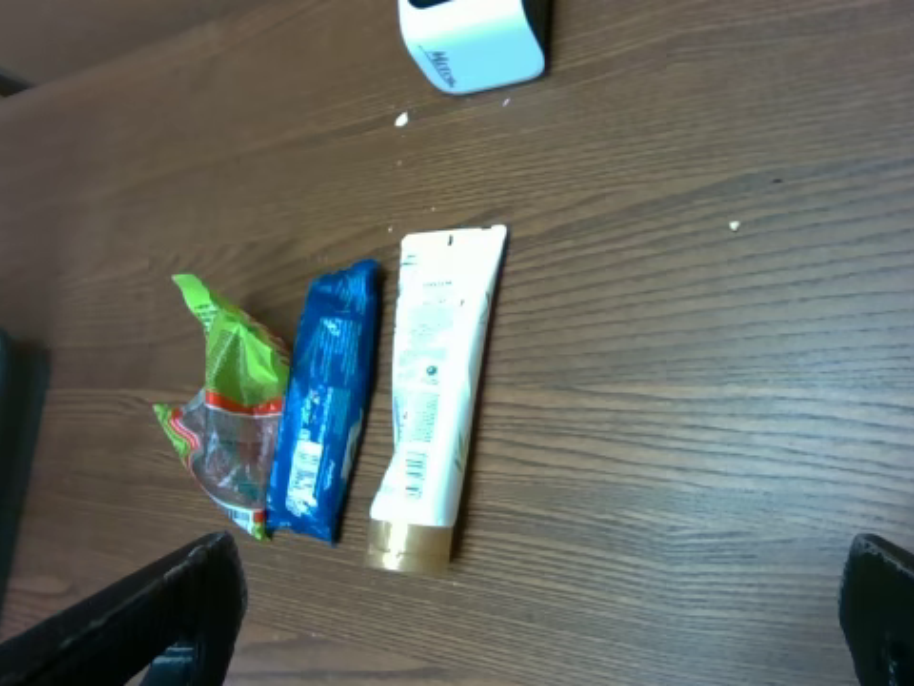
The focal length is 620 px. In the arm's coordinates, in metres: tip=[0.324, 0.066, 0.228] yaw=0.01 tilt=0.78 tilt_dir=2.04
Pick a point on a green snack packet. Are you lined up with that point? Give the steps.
Green snack packet: pixel (221, 427)
Where the gripper would land if lowered vertically: (731, 522)
Error right in the picture ≈ -0.306 m
Error up in the picture ≈ 0.054 m
Picture right, in the arm's axes = (cos(yaw), sin(yaw)) = (cos(0.01), sin(0.01)) = (1.000, 0.010)
Picture up, in the arm's axes = (-sin(yaw), cos(yaw)) = (-0.010, 1.000)
Move = error right × picture right + error up × picture up = -0.306 × (1.000, 0.010) + 0.054 × (-0.010, 1.000) = (-0.307, 0.051) m
Goal = tip + move = (0.324, 0.066) + (-0.307, 0.051) = (0.017, 0.117) m
Distance to move = √((-0.307)² + 0.051²) = 0.311 m
Lined up (within 0.02 m)? 0.311 ≥ 0.02, so no
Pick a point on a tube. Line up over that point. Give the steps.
Tube: pixel (450, 258)
Where the gripper would land if lowered vertically: (731, 522)
Error right in the picture ≈ -0.162 m
Error up in the picture ≈ 0.162 m
Picture right, in the arm's axes = (cos(yaw), sin(yaw)) = (cos(0.01), sin(0.01)) = (1.000, 0.010)
Picture up, in the arm's axes = (-sin(yaw), cos(yaw)) = (-0.010, 1.000)
Move = error right × picture right + error up × picture up = -0.162 × (1.000, 0.010) + 0.162 × (-0.010, 1.000) = (-0.164, 0.160) m
Goal = tip + move = (0.324, 0.066) + (-0.164, 0.160) = (0.160, 0.226) m
Distance to move = √((-0.164)² + 0.160²) = 0.229 m
Lined up before the move (within 0.02 m)? 0.229 ≥ 0.02, so no
